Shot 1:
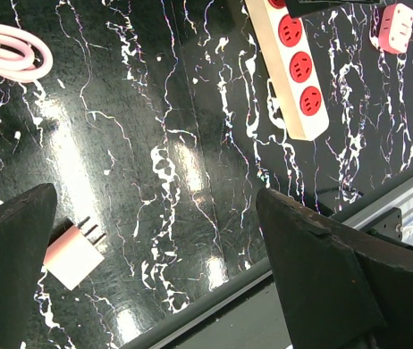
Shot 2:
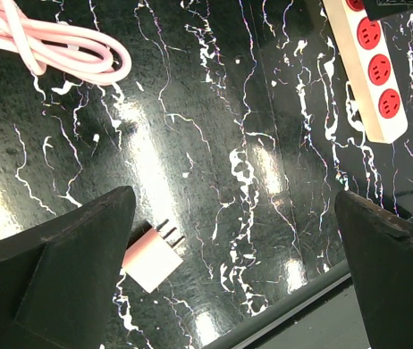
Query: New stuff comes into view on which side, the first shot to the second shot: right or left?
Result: left
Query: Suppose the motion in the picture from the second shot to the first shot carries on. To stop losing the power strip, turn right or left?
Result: left
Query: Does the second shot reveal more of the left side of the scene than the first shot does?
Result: yes
